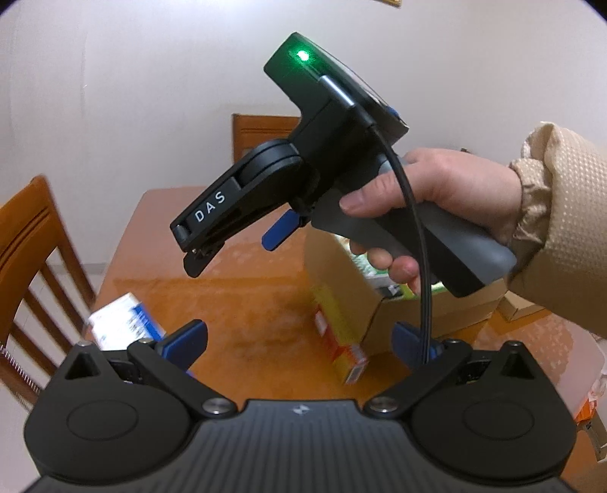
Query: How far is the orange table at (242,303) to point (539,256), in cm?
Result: 35.0cm.
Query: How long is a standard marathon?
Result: About 42.2 kilometres
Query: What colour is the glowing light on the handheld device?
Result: The glowing light is green.
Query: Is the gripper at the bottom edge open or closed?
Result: The gripper is open.
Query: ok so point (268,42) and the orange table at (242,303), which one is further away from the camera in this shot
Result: Point (268,42).
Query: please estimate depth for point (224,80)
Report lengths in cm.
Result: 98.4cm.
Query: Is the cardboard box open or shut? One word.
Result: Open
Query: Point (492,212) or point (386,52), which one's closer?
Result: Point (492,212).
